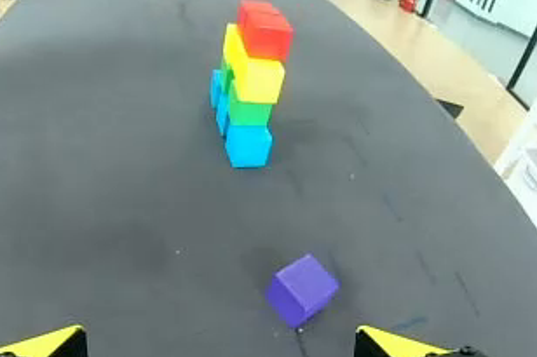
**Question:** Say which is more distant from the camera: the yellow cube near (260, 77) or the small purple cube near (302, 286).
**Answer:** yellow cube

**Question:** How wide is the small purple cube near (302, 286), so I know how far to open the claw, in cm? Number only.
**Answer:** 3.8

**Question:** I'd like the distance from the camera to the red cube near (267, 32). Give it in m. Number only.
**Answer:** 0.254

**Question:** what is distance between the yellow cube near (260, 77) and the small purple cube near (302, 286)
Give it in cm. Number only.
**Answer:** 15.6

